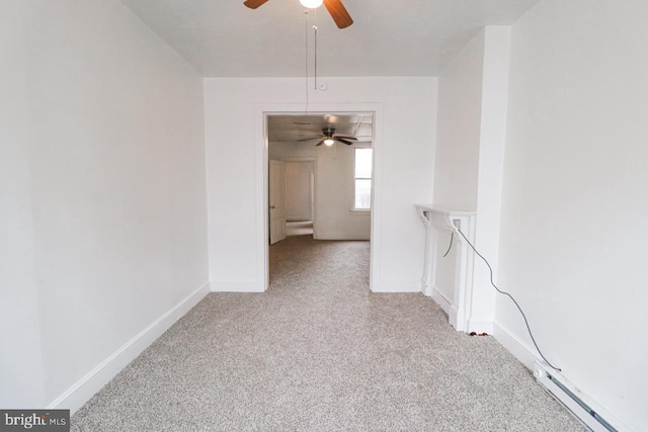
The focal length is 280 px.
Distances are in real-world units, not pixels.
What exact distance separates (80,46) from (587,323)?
307cm

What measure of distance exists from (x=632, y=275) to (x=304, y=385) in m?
1.71

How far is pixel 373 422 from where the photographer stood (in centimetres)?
142

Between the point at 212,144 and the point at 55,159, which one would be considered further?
the point at 212,144

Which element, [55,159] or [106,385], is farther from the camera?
[106,385]

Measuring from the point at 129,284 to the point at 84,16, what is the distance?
5.31 feet

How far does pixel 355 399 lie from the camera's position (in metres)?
1.58

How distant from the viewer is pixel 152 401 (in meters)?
1.57

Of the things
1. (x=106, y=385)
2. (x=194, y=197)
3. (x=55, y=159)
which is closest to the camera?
(x=55, y=159)

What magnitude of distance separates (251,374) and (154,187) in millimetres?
1554

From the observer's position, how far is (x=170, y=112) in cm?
246

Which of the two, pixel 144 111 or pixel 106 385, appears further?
pixel 144 111

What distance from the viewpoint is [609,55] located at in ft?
4.49

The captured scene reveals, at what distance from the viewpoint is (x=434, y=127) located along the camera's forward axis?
10.2ft

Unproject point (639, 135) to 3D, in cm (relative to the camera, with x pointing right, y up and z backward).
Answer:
(136, 35, -123)

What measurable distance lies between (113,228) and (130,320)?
0.66 m

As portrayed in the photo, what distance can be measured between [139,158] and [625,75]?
9.19ft

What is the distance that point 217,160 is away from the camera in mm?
3166

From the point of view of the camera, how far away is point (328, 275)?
12.9 feet

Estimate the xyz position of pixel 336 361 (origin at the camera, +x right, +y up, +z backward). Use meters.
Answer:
(0.09, -0.99, -1.94)

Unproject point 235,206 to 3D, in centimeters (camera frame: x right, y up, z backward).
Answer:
(-100, 10, -322)

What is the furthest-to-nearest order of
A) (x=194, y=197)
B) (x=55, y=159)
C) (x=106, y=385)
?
(x=194, y=197) > (x=106, y=385) > (x=55, y=159)

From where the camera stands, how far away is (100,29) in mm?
1697
